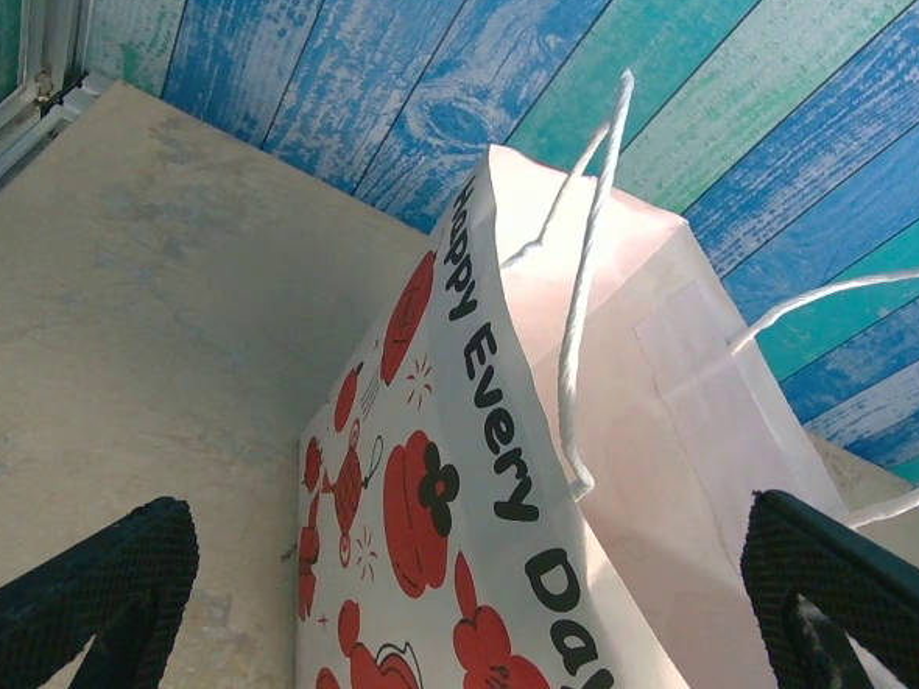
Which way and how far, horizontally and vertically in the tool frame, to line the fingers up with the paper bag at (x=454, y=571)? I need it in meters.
left 0.005 and down 0.089
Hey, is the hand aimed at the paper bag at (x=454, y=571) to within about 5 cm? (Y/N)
N
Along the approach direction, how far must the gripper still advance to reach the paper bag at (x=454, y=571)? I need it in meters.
0.066
